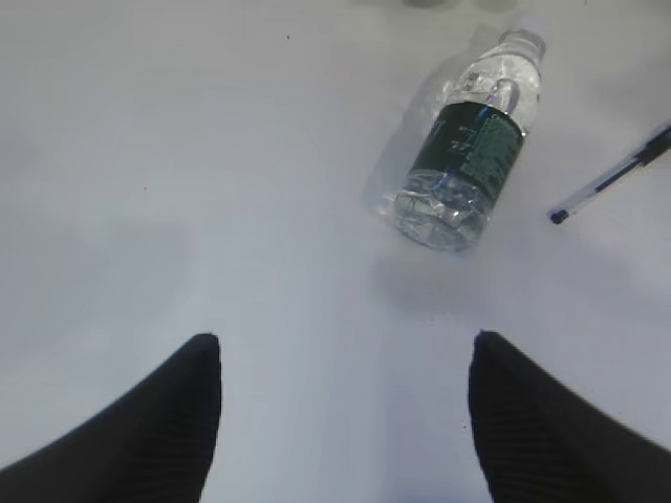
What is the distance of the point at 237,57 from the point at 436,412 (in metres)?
0.29

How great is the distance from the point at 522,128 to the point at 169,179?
9.39 inches

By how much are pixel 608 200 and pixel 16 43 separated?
17.47 inches

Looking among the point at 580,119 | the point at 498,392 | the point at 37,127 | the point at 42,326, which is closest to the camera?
the point at 498,392

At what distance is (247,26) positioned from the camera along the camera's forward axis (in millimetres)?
393

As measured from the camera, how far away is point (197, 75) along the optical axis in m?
0.38

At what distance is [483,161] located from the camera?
1.037ft

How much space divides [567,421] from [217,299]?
11.12 inches

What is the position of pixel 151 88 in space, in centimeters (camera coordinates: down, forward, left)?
(-10.5, 37.4, 13.3)

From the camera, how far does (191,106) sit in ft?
1.22

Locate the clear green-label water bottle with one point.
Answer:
(467, 136)

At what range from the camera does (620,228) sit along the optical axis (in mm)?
375

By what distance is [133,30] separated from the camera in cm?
38.4

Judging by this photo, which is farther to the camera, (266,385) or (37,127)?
(37,127)

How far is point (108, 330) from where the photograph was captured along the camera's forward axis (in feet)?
1.08

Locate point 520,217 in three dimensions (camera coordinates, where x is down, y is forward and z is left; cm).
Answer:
(-1.2, 37.1, -13.2)

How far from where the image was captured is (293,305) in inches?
13.47

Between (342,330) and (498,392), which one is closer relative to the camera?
(498,392)
